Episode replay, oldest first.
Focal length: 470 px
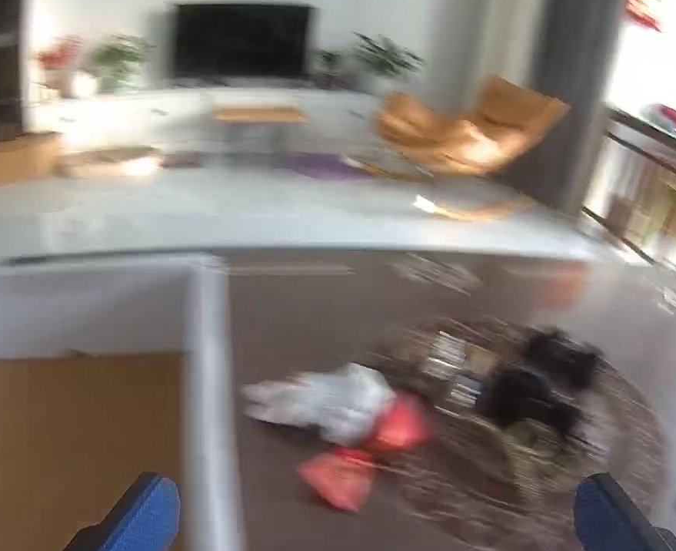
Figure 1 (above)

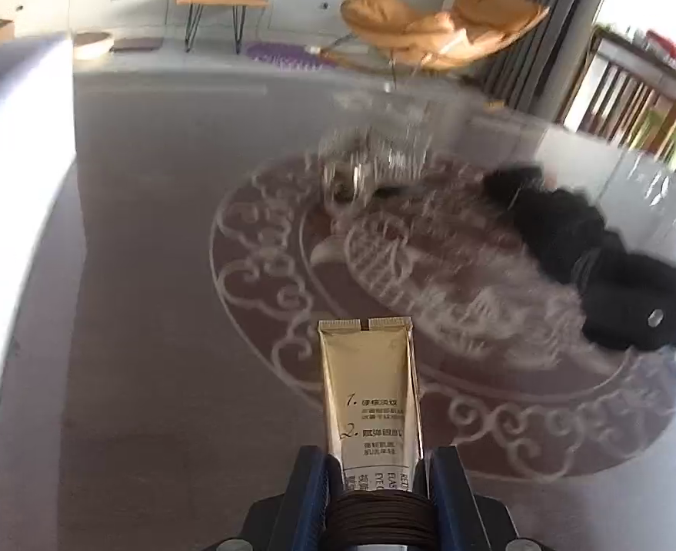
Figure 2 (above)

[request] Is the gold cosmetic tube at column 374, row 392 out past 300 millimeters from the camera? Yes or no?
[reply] No.
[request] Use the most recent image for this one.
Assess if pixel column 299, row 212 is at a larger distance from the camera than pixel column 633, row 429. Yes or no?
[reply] Yes.
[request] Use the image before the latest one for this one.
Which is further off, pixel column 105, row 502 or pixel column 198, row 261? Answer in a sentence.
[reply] Measured from the camera, the farther of pixel column 105, row 502 and pixel column 198, row 261 is pixel column 198, row 261.
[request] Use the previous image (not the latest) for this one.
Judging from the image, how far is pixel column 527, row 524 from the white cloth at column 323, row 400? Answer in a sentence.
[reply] Measured point to point, pixel column 527, row 524 and the white cloth at column 323, row 400 are 206 millimeters apart.
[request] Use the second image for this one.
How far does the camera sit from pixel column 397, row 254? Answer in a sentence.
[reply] Measured from the camera, pixel column 397, row 254 is 316 millimeters away.
